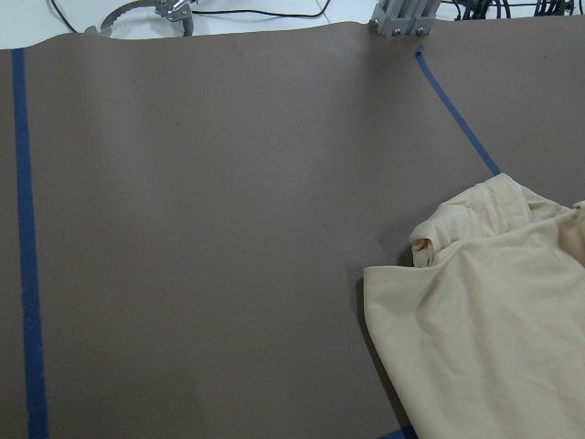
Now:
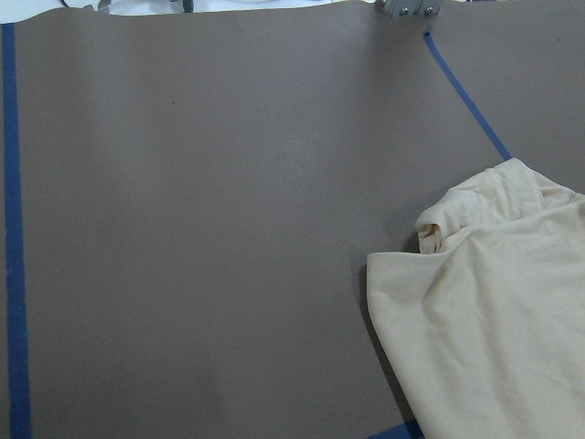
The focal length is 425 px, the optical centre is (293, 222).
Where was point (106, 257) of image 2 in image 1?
[116, 274]
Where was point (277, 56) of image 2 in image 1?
[275, 77]
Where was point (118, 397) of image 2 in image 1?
[129, 407]
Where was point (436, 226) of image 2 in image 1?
[428, 240]
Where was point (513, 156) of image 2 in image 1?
[501, 171]
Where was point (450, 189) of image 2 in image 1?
[442, 204]
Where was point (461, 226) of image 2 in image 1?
[452, 240]
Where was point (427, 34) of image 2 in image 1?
[418, 53]
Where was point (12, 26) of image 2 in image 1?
[21, 52]
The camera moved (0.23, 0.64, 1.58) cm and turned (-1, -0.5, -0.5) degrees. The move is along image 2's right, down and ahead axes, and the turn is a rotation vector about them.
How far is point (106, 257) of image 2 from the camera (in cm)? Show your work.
In image 1: (116, 274)
Lens distortion: small
Without the rotation = (116, 274) rotated by (1, 0.5, 0.5) degrees = (120, 265)
Disparity in x = 120 − 106 = 14 px
Pixels from centre = 120 − 293 = -173 px
Depth = (focal length × move right − pixels from centre × move ahead) ÷ disparity = (425 × 0.23 − (-173) × 1.58) ÷ 14 = (97.75 − (-273.34)) ÷ 14 = 371.09 ÷ 14 = 26.5 cm
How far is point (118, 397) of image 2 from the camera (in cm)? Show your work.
In image 1: (129, 407)
Lens distortion: small
Without the rotation = (129, 407) rotated by (1, 0.5, 0.5) degrees = (133, 396)
Disparity in x = 133 − 118 = 15 px
Pixels from centre = 133 − 293 = -160 px
Depth = (focal length × move right − pixels from centre × move ahead) ÷ disparity = (425 × 0.23 − (-160) × 1.58) ÷ 15 = (97.75 − (-252.8)) ÷ 15 = 350.55 ÷ 15 = 23.4 cm
